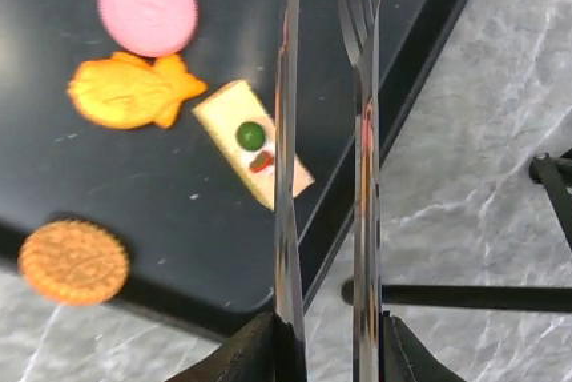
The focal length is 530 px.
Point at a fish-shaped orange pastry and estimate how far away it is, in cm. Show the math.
Position in the image: (121, 93)
Endpoints: (68, 90), (204, 90)
Size in the image = 204 - 68 = 136 px
Physical size ≈ 6.4 cm
Depth = focal length * physical size / size in the image = 530 * 6.4 / 136 = 24.9 cm
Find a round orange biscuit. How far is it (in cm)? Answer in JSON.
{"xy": [75, 264], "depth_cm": 25.0}
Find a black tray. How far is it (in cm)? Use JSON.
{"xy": [7, 160], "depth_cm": 25.5}
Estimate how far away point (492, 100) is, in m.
0.355
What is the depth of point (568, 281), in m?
0.427
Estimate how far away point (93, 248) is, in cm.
26.2
